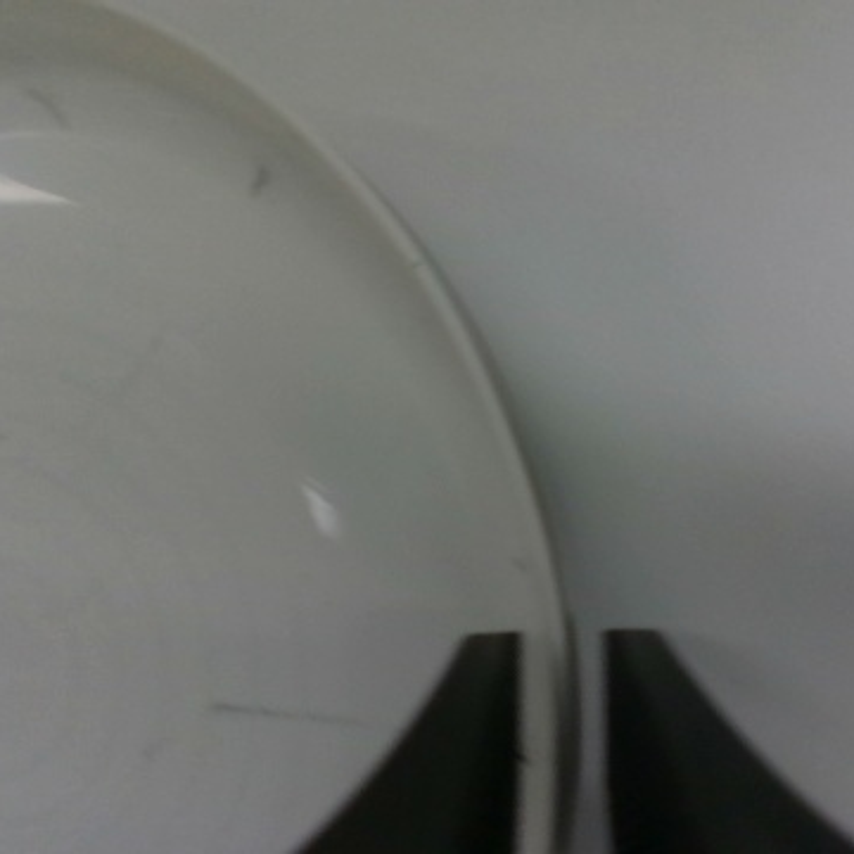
Input: Going by the picture from the wrist, should the gripper shift up or shift down to point at the bowl near (103, 478)? Answer in a sentence.
Output: In the gripper's camera frame, the direction toward the bowl near (103, 478) is up.
Input: Estimate how much forward motion is left before the fingertips draw level with the bowl near (103, 478). Answer in a sentence.
Output: Depth-wise, along the approach, the bowl near (103, 478) lies in front of the fingers by 1.3 inches.
Input: The bowl near (103, 478), relative to the gripper: left side or right side? Answer in a sentence.
Output: In the photo, the bowl near (103, 478) is found to the left of the gripper.
